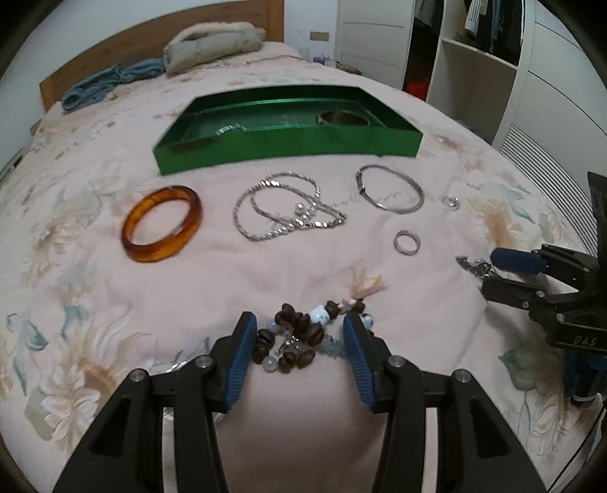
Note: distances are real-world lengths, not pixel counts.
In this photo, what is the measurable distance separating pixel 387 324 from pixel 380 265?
4.1 centimetres

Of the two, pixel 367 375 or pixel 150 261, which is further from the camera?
pixel 150 261

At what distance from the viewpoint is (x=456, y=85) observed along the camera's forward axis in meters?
0.93

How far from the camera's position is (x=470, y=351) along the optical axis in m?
0.11

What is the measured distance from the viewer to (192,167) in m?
0.21

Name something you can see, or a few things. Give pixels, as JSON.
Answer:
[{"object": "floral bedspread", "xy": [95, 322]}]

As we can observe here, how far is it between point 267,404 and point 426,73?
5.742 ft

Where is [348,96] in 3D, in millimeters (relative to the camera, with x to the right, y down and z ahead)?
(88, -296, 355)

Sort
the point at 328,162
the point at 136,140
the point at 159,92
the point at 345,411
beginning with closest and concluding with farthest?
the point at 345,411 → the point at 328,162 → the point at 136,140 → the point at 159,92

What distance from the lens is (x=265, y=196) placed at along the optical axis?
7.21 inches

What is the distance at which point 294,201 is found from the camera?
0.18 meters

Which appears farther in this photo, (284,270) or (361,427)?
(284,270)

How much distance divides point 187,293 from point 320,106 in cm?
35.3

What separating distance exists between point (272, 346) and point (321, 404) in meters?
0.04

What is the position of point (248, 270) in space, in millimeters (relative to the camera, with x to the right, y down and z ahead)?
(-32, 9, 141)

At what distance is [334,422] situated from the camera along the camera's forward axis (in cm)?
9.1

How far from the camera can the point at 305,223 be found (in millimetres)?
164

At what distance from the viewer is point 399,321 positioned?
12.4 centimetres
